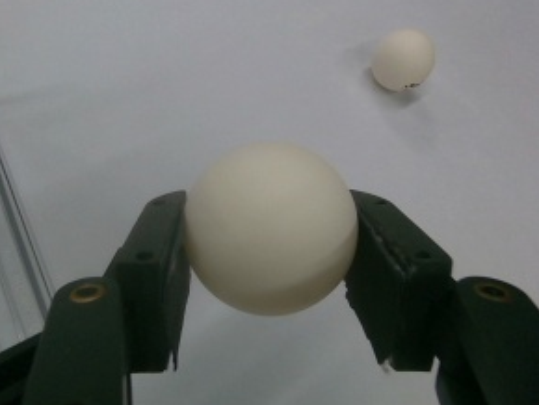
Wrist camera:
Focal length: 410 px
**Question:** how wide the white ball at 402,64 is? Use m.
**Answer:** 0.037

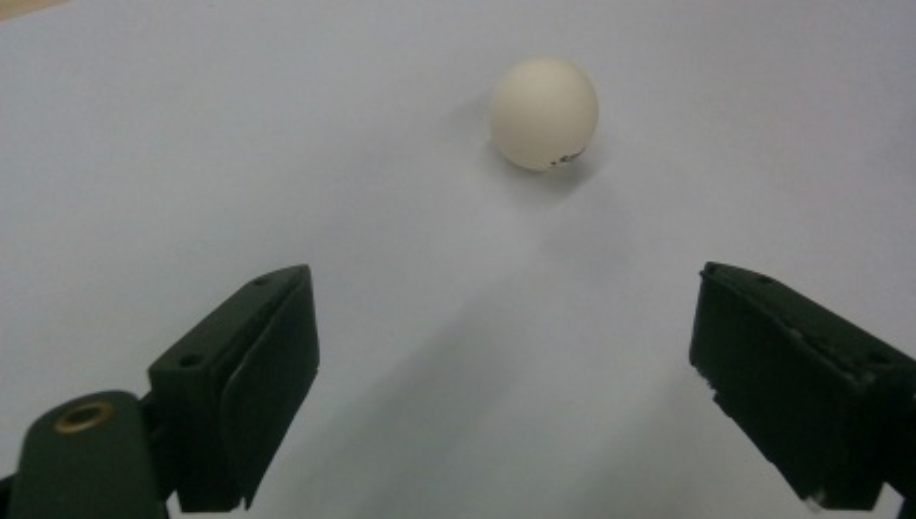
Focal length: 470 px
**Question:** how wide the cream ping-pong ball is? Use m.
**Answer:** 0.038

